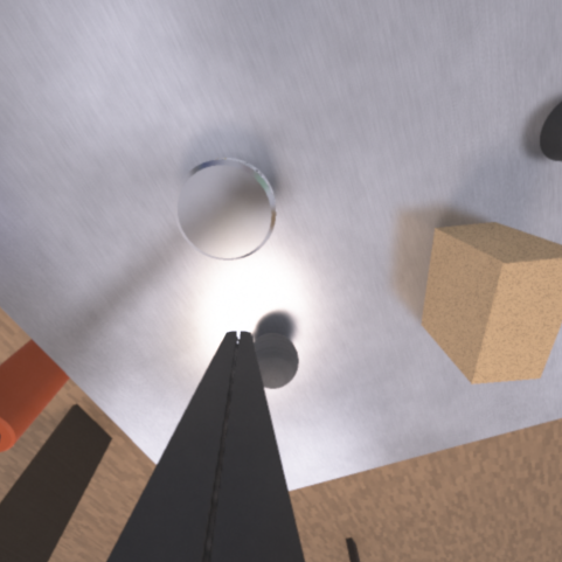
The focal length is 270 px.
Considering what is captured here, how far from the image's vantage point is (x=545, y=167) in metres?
0.251

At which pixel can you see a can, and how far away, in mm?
[226,208], 219 mm

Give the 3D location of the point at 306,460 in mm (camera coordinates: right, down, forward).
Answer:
(38, 268, 432)

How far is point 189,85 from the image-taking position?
20.7 centimetres

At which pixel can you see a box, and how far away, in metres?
(498, 299), 0.209 metres

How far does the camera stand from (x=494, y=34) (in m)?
0.203

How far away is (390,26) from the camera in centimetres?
19.7

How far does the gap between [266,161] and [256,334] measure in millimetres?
188

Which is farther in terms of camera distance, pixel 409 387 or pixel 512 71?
pixel 409 387

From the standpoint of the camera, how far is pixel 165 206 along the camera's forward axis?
24.9 cm

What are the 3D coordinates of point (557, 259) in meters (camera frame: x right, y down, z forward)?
(0.190, -0.015, 0.196)

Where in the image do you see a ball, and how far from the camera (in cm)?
[276,360], 27.5 cm

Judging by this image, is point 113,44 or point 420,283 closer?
point 113,44

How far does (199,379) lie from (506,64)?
16.78 inches

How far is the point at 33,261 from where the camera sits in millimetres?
267

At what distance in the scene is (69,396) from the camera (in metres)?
1.631

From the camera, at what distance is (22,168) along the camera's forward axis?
228mm

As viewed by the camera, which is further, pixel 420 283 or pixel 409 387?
pixel 409 387

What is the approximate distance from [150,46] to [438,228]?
29.1 cm

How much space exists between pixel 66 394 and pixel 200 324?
1.873m
